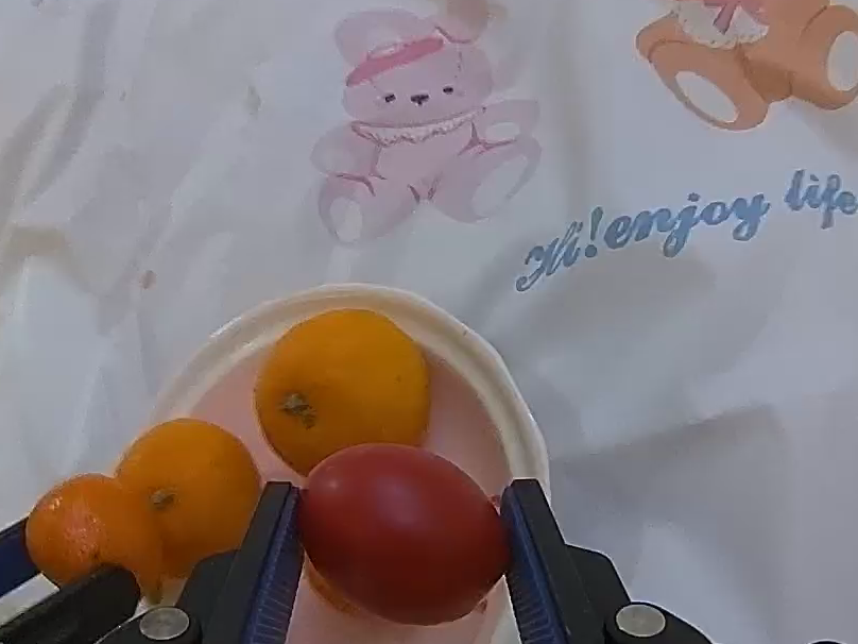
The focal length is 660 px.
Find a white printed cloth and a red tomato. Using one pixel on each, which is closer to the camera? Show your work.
White printed cloth: at (796, 41), depth ≈ 20.8 cm
Red tomato: at (395, 526), depth ≈ 10.4 cm
Compare the depths: 10.4 < 20.8
Closer to the camera: red tomato
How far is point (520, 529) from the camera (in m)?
0.101
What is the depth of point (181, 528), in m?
0.223
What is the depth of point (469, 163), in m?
0.273
